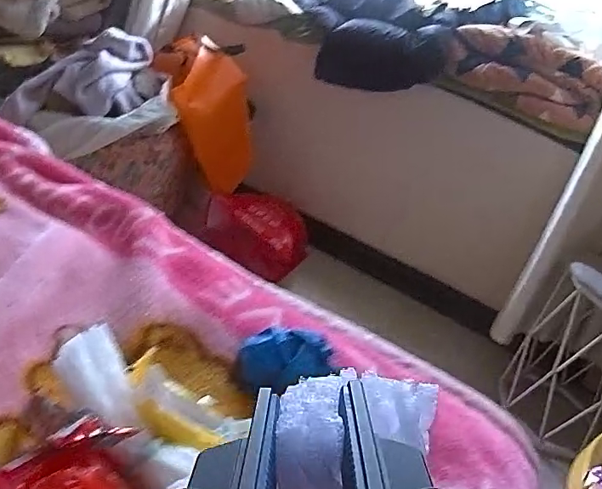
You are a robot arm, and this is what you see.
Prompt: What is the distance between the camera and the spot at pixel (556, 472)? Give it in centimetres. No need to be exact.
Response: Roughly 107 cm.

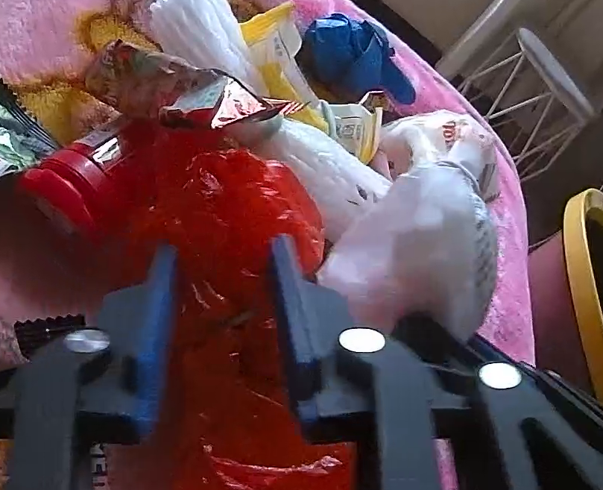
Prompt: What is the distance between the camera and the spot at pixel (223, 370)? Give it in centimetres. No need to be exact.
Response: Roughly 11 cm.

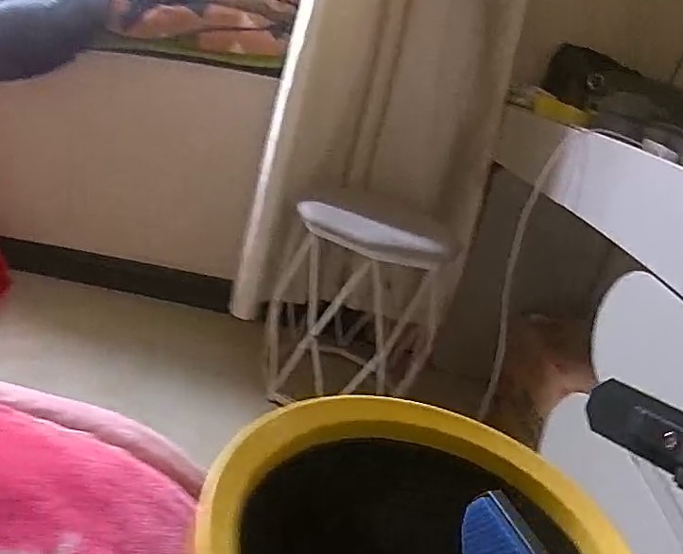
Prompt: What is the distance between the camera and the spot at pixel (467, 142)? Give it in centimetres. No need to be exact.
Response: Roughly 133 cm.

